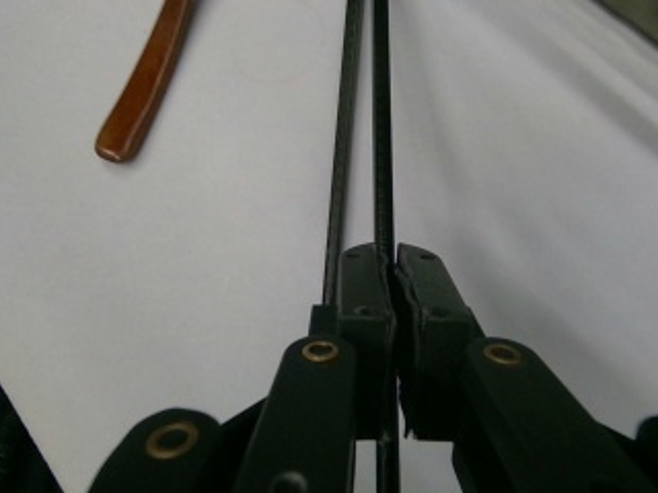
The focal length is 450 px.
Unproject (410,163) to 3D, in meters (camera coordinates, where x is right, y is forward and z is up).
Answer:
(0.029, 0.156, 0.029)

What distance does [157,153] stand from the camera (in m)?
0.18

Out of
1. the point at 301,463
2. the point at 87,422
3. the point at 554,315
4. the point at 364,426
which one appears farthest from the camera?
the point at 87,422

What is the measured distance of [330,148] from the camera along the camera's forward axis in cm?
16.3

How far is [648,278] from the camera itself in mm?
133

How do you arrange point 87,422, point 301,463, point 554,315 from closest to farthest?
point 301,463
point 554,315
point 87,422

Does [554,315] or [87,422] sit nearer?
[554,315]

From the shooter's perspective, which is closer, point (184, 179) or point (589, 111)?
point (589, 111)

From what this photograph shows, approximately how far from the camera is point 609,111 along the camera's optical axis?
0.15m

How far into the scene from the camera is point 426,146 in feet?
0.51

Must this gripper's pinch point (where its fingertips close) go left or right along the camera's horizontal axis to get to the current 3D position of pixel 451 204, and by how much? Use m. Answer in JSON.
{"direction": "right", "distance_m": 0.030}

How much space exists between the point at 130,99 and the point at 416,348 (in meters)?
0.16

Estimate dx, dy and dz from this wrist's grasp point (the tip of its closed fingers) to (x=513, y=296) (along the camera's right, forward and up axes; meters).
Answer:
(0.046, 0.028, -0.009)

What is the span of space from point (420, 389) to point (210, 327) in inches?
4.00

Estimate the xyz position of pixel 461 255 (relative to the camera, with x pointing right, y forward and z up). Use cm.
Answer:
(4.4, 14.6, -0.3)

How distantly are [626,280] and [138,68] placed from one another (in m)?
0.19

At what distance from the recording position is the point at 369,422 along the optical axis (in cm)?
7.5

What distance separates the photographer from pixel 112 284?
0.553ft

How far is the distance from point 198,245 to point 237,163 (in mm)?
34

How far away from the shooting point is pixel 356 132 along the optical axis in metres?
0.16

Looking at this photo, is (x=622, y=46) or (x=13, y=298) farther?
(x=13, y=298)

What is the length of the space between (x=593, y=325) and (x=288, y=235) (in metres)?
0.10

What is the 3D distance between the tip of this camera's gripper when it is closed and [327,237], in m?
0.05

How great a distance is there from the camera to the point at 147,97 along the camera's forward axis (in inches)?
6.95

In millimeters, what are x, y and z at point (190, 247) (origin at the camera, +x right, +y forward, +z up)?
(-51, 166, 0)

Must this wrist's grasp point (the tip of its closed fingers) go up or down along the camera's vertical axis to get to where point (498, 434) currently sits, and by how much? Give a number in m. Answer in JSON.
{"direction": "down", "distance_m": 0.017}

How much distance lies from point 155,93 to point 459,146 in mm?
119
